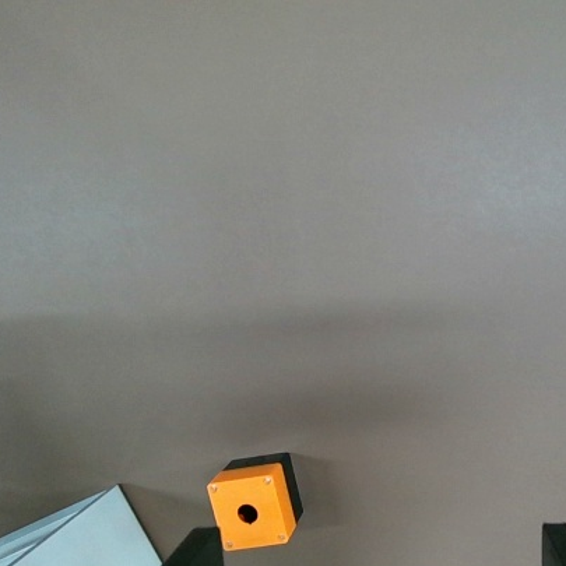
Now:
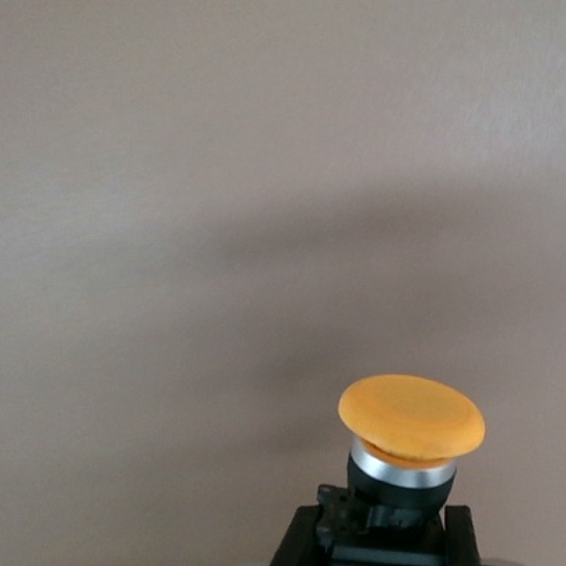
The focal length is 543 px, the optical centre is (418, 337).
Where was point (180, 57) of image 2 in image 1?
[290, 73]
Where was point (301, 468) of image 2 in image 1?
[315, 325]
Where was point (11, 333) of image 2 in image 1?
[151, 217]
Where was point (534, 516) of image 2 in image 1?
[455, 371]
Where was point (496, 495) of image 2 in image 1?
[434, 354]
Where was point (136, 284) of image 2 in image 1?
[236, 195]
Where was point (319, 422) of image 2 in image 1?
[332, 294]
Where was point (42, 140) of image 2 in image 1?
[201, 106]
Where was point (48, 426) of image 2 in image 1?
[158, 281]
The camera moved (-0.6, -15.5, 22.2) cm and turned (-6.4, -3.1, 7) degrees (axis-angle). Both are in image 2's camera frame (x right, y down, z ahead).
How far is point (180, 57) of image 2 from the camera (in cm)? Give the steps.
Same point in image 1: (290, 73)
Lens distortion: small
Without the rotation = (290, 73) rotated by (6.4, 3.1, -7) degrees = (277, 15)
Parallax in x = 277 - 180 = 97 px
Pixels from centre = 277 - 418 = -141 px
Depth = (focal length × move right - pixels from centre × move ahead) / parallax = (543 × (-0.6) - (-141) × 22.2) / 97 = (-325.8 - (-3130.2)) / 97 = 2804.4 / 97 = 28.9 cm
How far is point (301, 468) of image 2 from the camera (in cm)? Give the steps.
Same point in image 1: (315, 325)
Lens distortion: small
Without the rotation = (315, 325) rotated by (6.4, 3.1, -7) degrees = (340, 275)
Parallax in y = 275 - 468 = -193 px
Pixels from centre = 275 - 337 = -62 px
Depth = (focal length × move down - pixels from centre × move ahead) / parallax = (543 × (-15.5) - (-62) × 22.2) / (-193) = (-8416.5 - (-1376.4)) / (-193) = -7040.1 / (-193) = 36.5 cm
